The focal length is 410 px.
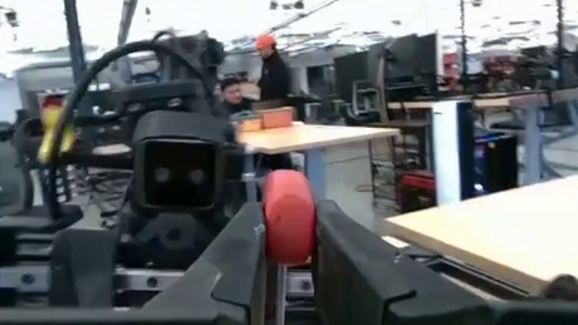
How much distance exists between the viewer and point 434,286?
0.068 m

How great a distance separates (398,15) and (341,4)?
27.48 inches

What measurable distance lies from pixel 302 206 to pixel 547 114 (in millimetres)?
3602

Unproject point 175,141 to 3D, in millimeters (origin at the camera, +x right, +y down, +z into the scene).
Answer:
(-59, -11, 205)

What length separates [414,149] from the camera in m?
3.440

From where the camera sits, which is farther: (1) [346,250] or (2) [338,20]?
(2) [338,20]

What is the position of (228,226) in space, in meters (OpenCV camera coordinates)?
(-0.014, 0.014, 0.091)

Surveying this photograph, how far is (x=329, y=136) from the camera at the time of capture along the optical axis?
2189 millimetres

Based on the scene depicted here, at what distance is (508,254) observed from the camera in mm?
766

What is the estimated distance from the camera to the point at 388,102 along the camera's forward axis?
3826 millimetres

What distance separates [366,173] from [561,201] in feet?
10.958

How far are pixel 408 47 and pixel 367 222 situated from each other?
5.918 feet

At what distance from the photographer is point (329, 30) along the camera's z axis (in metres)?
5.173

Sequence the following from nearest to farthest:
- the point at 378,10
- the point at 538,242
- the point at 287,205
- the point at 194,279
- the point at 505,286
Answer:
the point at 194,279 < the point at 287,205 < the point at 505,286 < the point at 538,242 < the point at 378,10

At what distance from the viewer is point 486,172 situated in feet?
10.228

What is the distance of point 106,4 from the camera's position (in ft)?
13.963

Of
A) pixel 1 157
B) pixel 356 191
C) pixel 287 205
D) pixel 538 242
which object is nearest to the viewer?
pixel 287 205

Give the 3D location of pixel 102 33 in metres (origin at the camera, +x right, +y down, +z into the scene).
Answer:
(-2.065, -1.436, 4.288)

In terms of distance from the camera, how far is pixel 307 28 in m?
5.164

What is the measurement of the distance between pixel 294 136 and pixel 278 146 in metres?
0.315

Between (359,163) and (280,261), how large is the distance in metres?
4.593

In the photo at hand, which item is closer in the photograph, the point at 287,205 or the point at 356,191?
the point at 287,205

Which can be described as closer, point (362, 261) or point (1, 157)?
point (362, 261)
